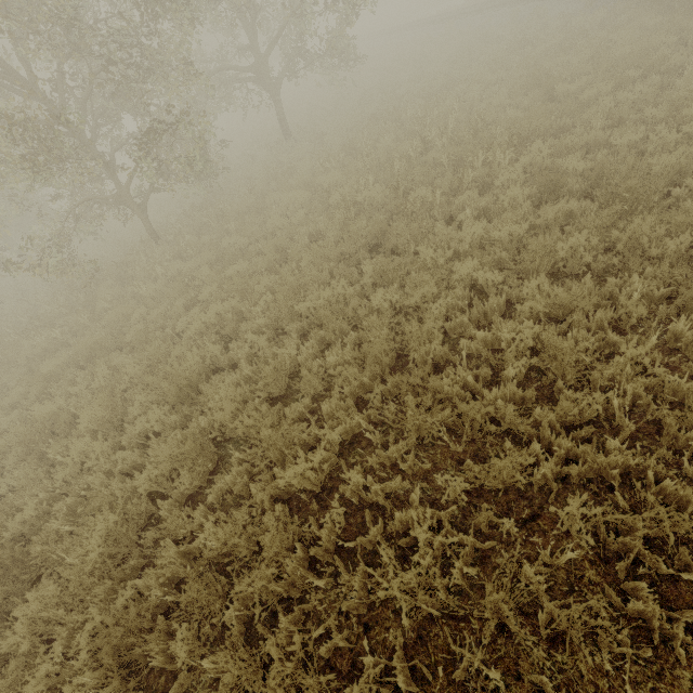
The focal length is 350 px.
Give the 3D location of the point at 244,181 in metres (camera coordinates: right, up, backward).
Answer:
(-4.37, 7.05, -14.80)

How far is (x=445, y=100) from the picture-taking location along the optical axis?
11.5m

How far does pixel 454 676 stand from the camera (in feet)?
8.50

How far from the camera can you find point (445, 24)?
72.6 feet

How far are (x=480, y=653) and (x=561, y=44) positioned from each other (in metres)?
18.3

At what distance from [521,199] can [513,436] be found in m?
4.46

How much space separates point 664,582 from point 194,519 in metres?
4.92

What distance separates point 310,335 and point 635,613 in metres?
5.15

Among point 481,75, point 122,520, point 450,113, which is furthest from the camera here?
point 481,75

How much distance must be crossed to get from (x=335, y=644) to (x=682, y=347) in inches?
182

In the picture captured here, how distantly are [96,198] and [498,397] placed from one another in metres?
13.1

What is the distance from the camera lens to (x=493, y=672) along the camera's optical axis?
2.52 metres

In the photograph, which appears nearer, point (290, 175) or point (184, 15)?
point (184, 15)

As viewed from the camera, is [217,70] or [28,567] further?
[217,70]

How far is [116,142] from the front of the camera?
11555 millimetres

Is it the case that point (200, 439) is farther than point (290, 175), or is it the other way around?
point (290, 175)

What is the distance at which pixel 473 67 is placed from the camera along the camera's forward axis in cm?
1339

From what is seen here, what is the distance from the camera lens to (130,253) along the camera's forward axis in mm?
12047

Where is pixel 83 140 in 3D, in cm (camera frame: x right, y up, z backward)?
(-750, 589, -989)

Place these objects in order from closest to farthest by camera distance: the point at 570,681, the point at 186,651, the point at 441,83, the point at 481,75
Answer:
the point at 570,681 < the point at 186,651 < the point at 481,75 < the point at 441,83

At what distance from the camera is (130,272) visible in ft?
35.9

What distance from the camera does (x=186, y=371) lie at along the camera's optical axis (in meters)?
6.07

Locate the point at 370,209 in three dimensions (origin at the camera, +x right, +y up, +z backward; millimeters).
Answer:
(571, 3212, -8125)
